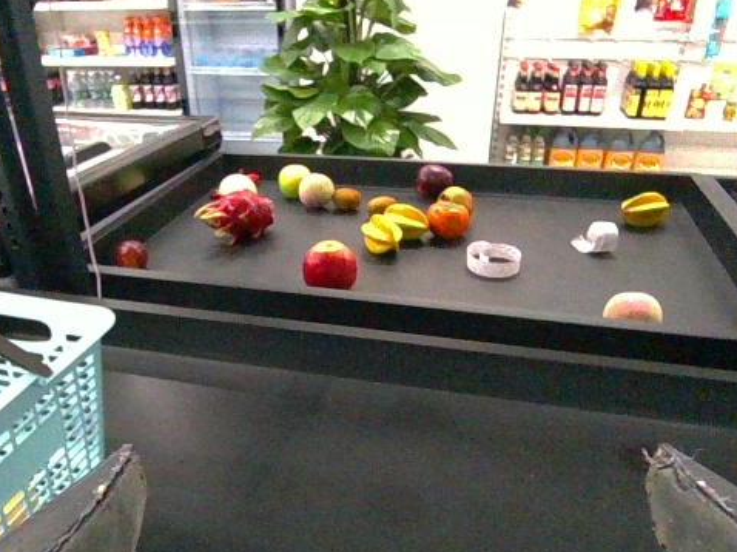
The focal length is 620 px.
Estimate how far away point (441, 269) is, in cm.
116.2
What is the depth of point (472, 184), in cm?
152.4
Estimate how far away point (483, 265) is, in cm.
113.6
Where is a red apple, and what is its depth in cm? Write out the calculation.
Pixel: (329, 261)
Edges: (302, 265), (356, 265)
Apparent size = 356 - 302 = 54 px
Actual size ≈ 9.4 cm
Depth = focal length · actual size / apparent size = 620 · 9.4 / 54 = 107.9 cm
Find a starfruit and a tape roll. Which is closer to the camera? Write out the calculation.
Starfruit: pixel (645, 210), depth ≈ 128.7 cm
Tape roll: pixel (491, 259), depth ≈ 115.0 cm
Compare the depths: 115.0 < 128.7
Closer: tape roll
